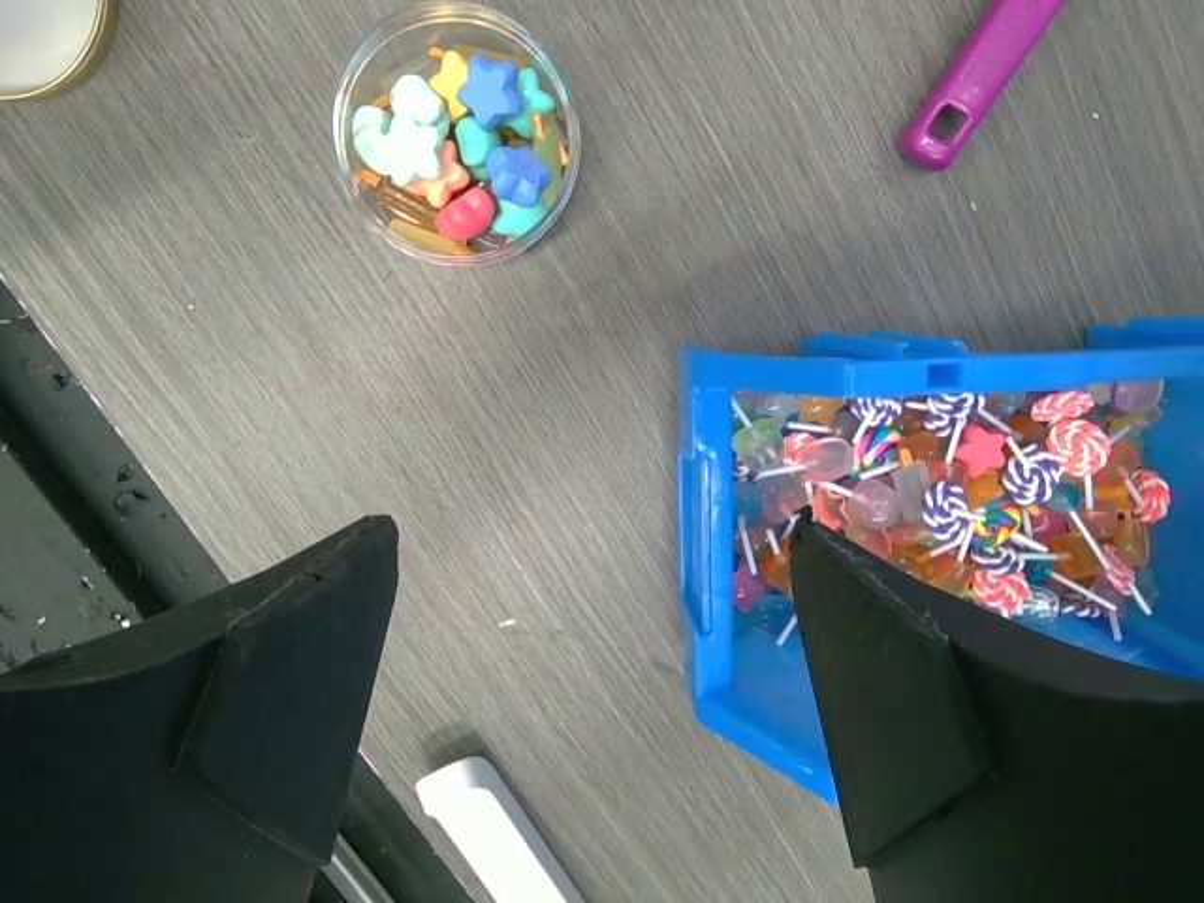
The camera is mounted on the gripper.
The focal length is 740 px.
What's the blue star candy at (x=491, y=95)'s width?
Options: 0.045 metres | 0.021 metres
Answer:
0.021 metres
Which is the more distant of the blue bin and the blue star candy at (x=491, y=95)?
Options: the blue bin | the blue star candy
Answer:
the blue bin
How far is the magenta scoop from me, looking through this camera?
Options: 0.286 metres | 0.564 metres | 0.145 metres
Answer:
0.286 metres
